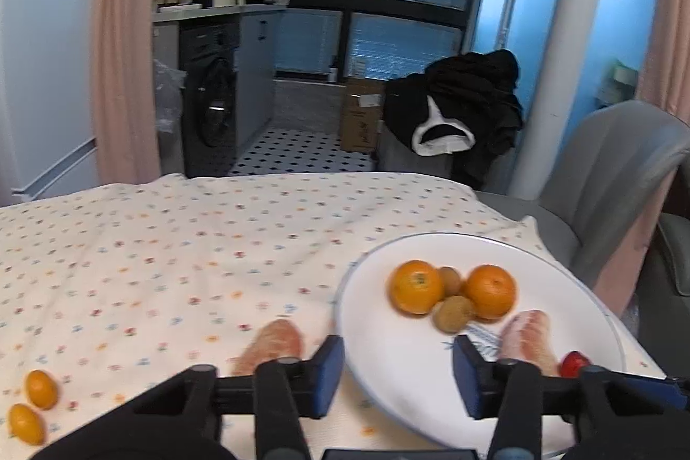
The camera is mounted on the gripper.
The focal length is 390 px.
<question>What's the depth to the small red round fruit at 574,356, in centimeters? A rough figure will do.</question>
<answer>25 cm.</answer>
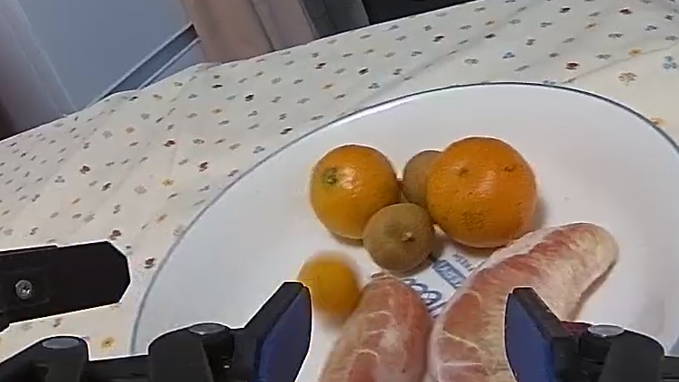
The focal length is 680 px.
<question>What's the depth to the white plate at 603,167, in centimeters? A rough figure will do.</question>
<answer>25 cm.</answer>
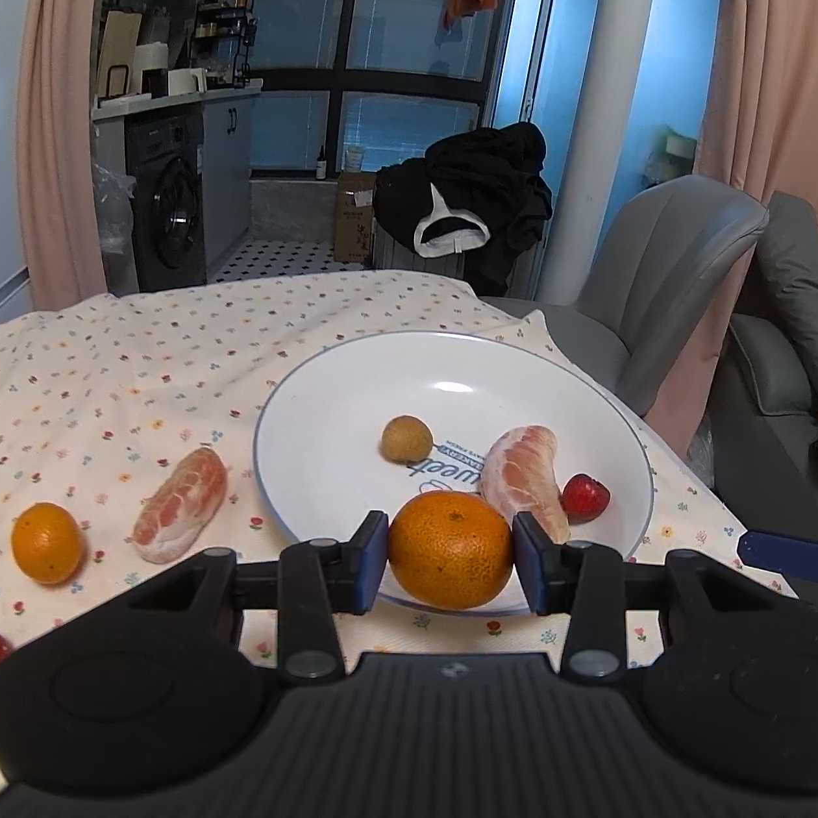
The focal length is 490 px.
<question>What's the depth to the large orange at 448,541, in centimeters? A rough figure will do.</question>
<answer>13 cm.</answer>
